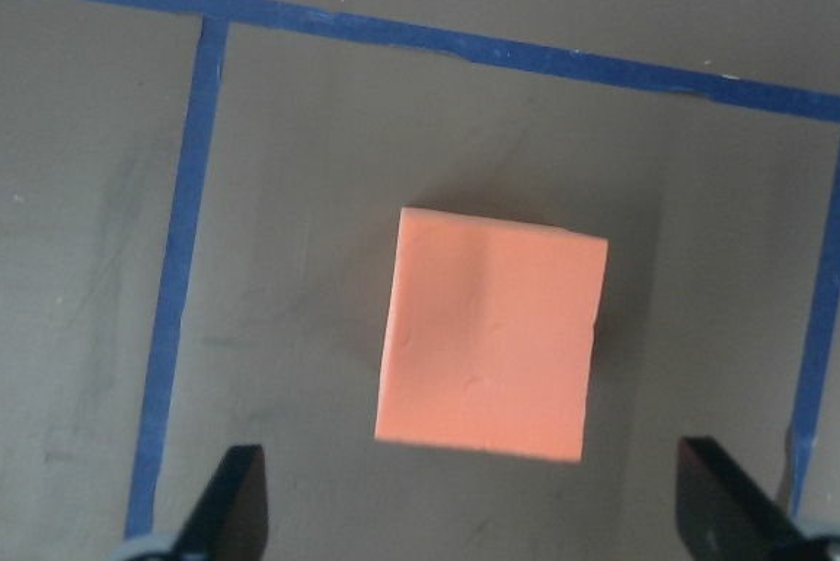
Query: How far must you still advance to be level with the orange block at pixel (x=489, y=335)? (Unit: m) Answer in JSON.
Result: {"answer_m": 0.028}
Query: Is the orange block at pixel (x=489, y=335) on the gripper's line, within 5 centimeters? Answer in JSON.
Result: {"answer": true}
